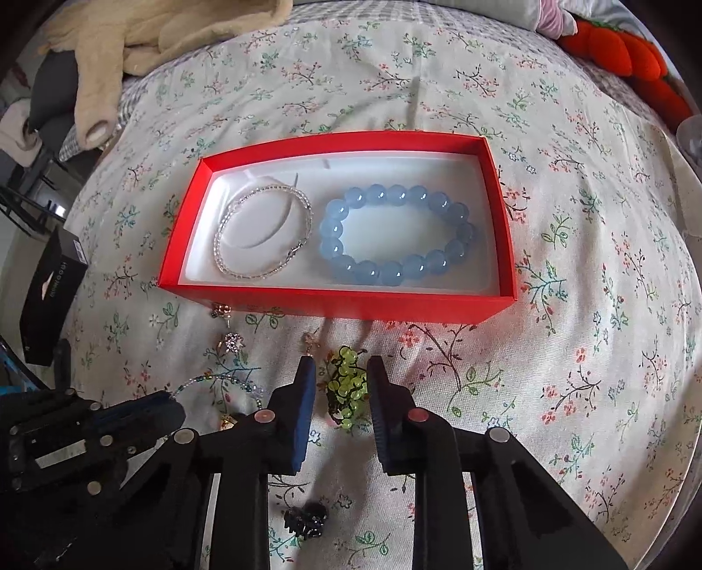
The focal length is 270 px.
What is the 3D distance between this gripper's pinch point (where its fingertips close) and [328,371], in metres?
0.031

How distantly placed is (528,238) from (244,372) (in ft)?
0.700

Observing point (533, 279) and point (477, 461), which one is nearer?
point (477, 461)

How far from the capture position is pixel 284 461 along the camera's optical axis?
0.213 ft

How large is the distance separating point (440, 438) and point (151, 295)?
0.227 metres

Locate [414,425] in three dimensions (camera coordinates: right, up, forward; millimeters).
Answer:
(21, -39, 72)

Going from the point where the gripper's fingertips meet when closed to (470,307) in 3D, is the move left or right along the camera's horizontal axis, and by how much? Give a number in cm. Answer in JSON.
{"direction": "right", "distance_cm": 5.3}

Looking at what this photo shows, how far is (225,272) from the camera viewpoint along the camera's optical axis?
146 millimetres

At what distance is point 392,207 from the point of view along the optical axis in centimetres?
13.3

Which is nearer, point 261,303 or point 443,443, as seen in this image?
point 443,443

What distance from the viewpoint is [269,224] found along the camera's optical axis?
152 millimetres

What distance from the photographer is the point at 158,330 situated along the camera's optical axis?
178 mm

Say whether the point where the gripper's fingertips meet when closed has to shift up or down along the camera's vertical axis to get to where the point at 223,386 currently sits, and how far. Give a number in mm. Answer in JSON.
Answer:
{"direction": "down", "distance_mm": 24}

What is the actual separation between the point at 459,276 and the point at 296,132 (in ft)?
0.639

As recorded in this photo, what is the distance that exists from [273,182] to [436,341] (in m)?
0.139

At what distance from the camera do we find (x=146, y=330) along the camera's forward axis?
0.178 m

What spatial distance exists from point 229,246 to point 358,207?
8.0 centimetres

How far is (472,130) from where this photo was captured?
18.2cm

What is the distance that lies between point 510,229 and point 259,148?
176mm

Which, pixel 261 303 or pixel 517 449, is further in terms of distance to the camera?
pixel 261 303

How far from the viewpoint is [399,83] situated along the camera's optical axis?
0.785 feet

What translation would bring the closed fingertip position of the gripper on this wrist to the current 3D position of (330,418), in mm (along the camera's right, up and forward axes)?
(-9, -36, 19)

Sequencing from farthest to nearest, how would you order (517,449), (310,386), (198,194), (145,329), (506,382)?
(145,329) → (198,194) → (506,382) → (310,386) → (517,449)

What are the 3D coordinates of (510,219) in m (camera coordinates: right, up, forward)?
(0.118, 0.055, 0.159)

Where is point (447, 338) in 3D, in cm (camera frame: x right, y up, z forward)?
(6.0, -2.5, 14.6)

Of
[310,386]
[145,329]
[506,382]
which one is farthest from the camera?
[145,329]

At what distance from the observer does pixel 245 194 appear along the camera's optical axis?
0.160 metres
